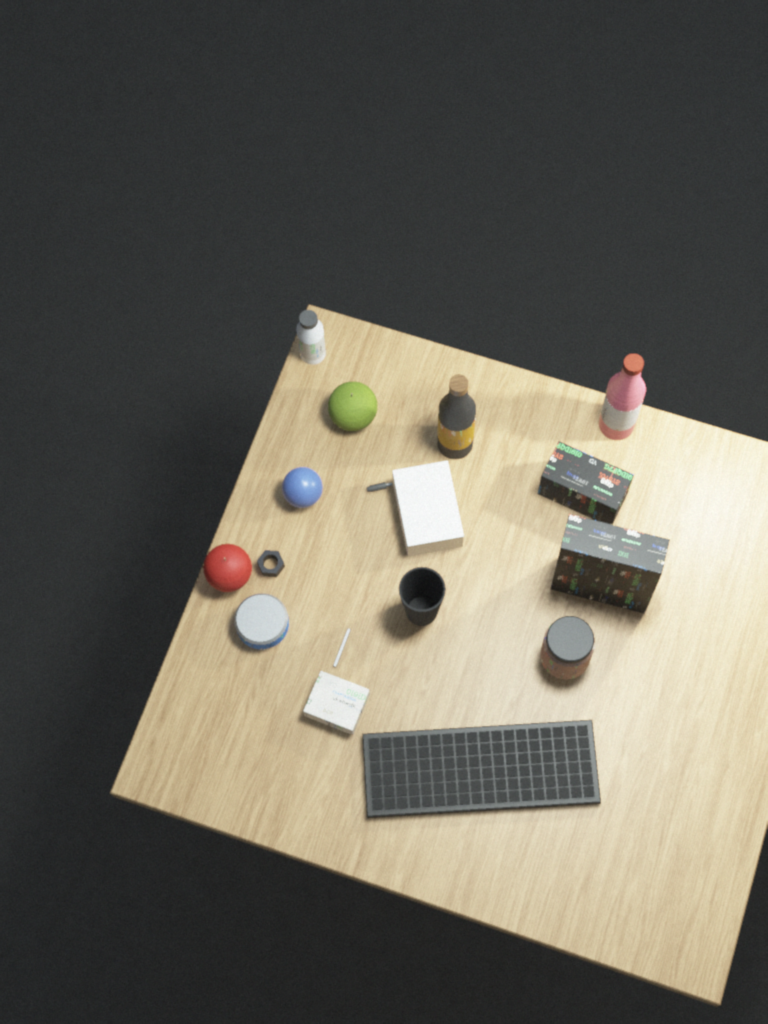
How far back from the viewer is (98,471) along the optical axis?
3632mm

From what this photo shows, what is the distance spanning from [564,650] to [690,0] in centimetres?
217.2

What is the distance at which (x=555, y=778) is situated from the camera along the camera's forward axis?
2.54 m

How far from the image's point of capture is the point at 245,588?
105.21 inches

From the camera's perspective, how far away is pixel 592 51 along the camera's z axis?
4010 millimetres

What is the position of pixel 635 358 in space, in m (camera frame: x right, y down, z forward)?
(0.387, -0.236, 2.553)

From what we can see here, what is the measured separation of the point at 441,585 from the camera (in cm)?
256.8

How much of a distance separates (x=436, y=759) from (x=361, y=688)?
0.524 feet

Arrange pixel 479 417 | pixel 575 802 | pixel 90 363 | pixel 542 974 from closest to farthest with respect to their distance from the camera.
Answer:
1. pixel 575 802
2. pixel 479 417
3. pixel 542 974
4. pixel 90 363

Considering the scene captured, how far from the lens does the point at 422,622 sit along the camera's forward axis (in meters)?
2.62

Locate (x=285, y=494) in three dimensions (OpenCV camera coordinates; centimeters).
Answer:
(-15.9, -2.8, 268.1)

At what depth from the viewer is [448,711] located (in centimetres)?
259.4

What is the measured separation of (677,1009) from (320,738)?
3.600 feet

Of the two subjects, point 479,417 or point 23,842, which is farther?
point 23,842

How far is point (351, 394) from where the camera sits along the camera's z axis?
8.855 ft

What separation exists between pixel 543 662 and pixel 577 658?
91 mm

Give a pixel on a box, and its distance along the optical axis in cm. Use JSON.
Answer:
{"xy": [585, 483], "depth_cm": 264.2}

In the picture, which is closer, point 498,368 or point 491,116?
point 498,368
